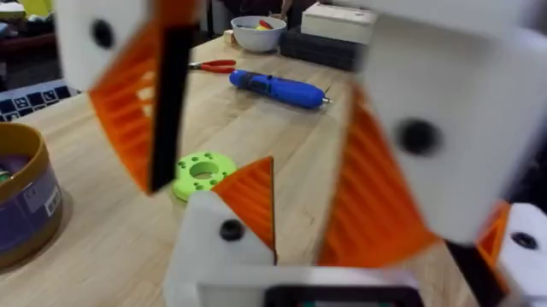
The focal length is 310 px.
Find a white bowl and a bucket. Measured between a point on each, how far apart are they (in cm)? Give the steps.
White bowl: pixel (259, 31), depth ~ 80.2 cm
Bucket: pixel (25, 200), depth ~ 28.7 cm
Difference across the image ~ 41.3 cm
Depth difference = 80.2 - 28.7 = 51.5 cm
Distance = sqrt(difference across the image**2 + depth difference**2) = sqrt(41.3**2 + 51.5**2) = 66.0 cm
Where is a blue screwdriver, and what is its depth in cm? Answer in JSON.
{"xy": [278, 88], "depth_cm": 60.6}
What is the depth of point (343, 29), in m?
0.783
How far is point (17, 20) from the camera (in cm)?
127.4
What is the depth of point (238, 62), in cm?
80.2
